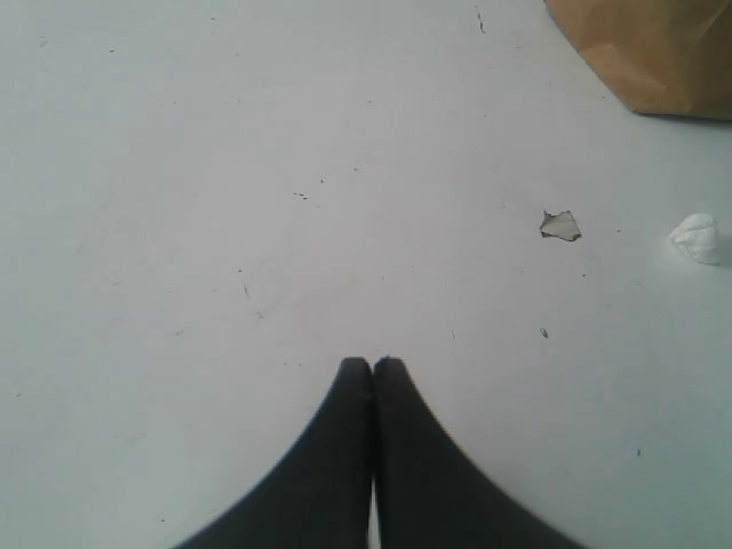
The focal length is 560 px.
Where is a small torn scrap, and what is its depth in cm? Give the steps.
Position in the image: (561, 225)
Edge pixels: (542, 221), (578, 227)
Apparent size = sqrt((578 - 542)^2 + (227 - 221)^2) = 36 px
Physical size ≈ 1.9 cm
Depth = focal length * physical size / apparent size = 560 * 1.9 / 36 = 29.6 cm
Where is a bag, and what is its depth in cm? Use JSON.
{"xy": [659, 52], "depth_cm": 33.9}
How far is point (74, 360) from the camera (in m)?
0.246
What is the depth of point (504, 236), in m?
0.293
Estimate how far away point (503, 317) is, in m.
0.260
